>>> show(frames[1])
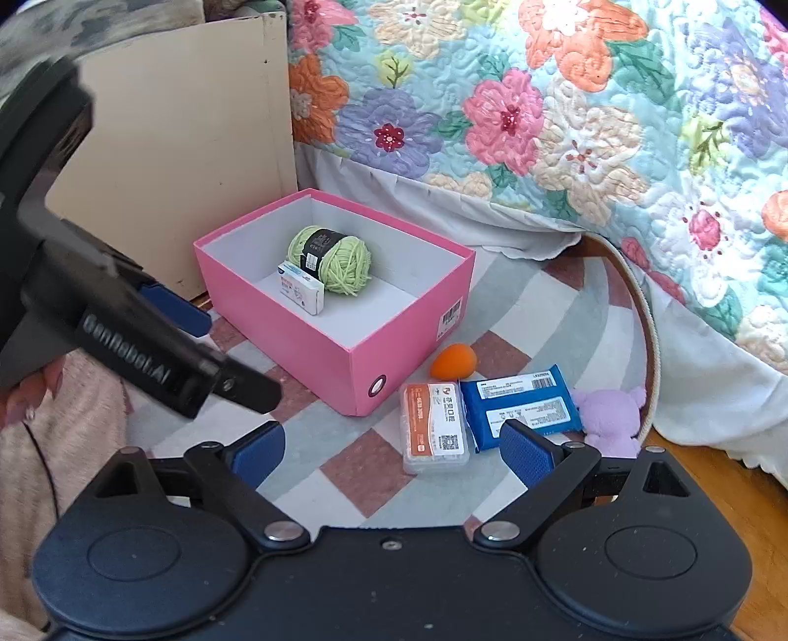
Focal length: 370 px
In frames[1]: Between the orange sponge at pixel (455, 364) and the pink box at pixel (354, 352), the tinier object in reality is the orange sponge.
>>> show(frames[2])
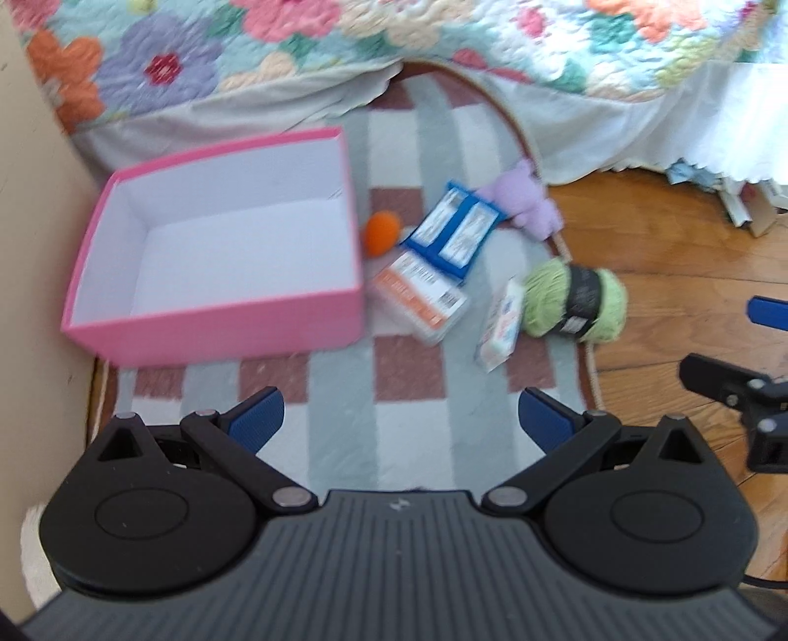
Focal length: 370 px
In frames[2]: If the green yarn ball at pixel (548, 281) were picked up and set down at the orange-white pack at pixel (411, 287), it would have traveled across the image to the left.
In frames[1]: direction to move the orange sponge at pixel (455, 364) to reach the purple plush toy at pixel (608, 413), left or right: right
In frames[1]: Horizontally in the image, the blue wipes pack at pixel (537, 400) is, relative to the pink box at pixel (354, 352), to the right.
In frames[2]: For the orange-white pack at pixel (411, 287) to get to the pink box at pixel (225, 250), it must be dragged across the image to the left.
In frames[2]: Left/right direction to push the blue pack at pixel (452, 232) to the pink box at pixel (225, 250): left.
